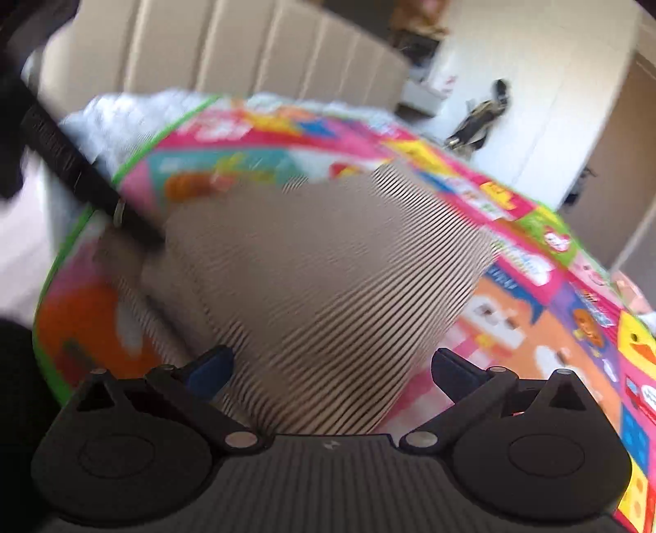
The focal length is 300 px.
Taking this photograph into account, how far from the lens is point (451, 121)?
1.991m

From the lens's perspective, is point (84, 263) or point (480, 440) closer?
point (480, 440)

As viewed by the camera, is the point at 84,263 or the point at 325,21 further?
the point at 325,21

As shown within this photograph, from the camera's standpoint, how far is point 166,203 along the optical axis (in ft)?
0.779

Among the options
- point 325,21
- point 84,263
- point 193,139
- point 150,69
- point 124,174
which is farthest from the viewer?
point 325,21

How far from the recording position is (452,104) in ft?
6.343

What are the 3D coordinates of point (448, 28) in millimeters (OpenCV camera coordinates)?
(912, -1932, 1656)

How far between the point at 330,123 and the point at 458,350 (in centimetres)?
62.8

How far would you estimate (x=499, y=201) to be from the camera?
0.768m

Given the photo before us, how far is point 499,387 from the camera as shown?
0.239 feet

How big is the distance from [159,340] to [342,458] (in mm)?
132

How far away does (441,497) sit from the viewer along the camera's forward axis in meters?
0.040

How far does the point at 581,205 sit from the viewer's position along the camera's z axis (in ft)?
6.319

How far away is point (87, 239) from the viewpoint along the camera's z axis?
0.574 feet

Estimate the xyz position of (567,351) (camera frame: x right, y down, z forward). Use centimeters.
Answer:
(29.8, 9.4, 29.3)

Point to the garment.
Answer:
(312, 279)

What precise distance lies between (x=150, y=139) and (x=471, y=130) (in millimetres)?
1890

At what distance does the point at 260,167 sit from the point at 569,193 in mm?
2589
